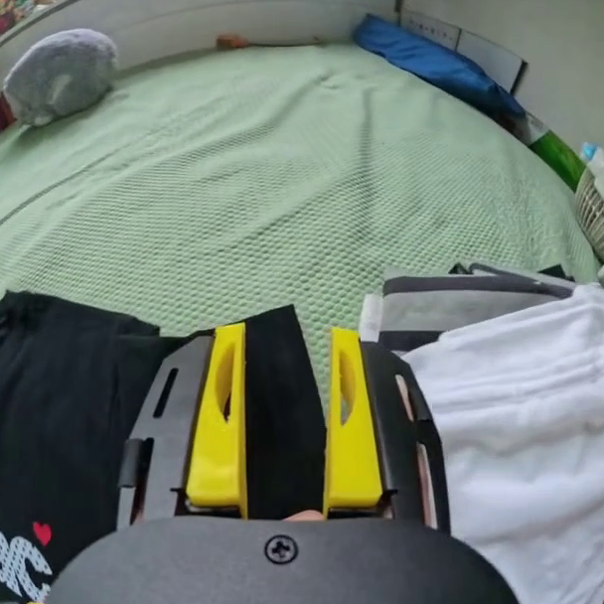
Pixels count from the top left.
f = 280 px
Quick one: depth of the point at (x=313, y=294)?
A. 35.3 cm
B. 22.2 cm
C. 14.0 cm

B

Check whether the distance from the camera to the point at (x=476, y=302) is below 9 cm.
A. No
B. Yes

A

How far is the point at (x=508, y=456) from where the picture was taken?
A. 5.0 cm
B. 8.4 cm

B

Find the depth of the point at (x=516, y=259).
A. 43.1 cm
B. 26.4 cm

B

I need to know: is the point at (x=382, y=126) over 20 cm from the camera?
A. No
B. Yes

B

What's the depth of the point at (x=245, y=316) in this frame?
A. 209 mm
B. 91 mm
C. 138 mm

A

